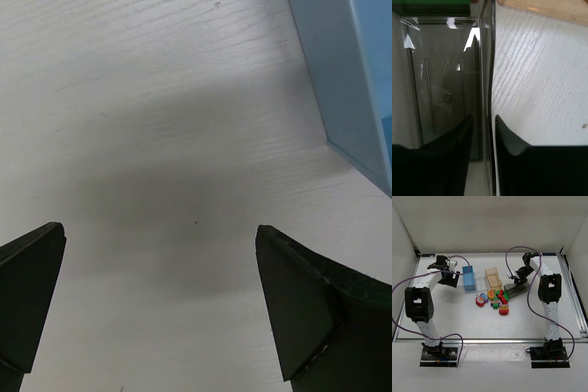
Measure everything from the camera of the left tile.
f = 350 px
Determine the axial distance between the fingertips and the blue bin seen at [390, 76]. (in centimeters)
8.2 cm forward.
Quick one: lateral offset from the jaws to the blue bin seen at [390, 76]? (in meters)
0.121 m to the right, more or less.
